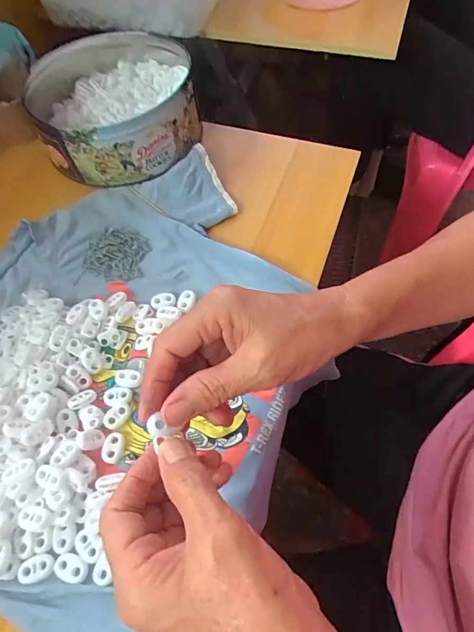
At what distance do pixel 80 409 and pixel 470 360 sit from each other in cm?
40.1

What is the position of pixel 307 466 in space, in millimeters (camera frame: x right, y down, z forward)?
(85, 182, 487)

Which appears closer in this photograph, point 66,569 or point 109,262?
point 66,569

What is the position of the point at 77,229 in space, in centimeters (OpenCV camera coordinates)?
(-16.6, -8.9, 42.0)

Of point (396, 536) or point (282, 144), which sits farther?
point (282, 144)

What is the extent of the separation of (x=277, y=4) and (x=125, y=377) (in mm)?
660

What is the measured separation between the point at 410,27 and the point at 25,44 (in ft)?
2.019

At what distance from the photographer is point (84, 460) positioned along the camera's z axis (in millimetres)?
299

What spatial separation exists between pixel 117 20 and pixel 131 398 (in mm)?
628

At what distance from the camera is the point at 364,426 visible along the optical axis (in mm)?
472

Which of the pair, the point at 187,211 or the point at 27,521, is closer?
the point at 27,521

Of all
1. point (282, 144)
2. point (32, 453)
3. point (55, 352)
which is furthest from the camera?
point (282, 144)

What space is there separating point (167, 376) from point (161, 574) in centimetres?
9.7

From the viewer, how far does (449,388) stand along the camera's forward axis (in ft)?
1.467

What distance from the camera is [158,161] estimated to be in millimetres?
448

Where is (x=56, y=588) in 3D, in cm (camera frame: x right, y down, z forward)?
(-11.7, 17.7, 26.1)

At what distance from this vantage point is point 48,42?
26.86 inches

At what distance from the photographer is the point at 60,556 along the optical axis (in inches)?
10.67

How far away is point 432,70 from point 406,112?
0.332 feet

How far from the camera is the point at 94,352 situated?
0.340m

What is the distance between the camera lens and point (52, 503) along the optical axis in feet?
0.908

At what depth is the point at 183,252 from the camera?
15.73 inches

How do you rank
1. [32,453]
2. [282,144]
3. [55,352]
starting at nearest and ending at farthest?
[32,453] < [55,352] < [282,144]
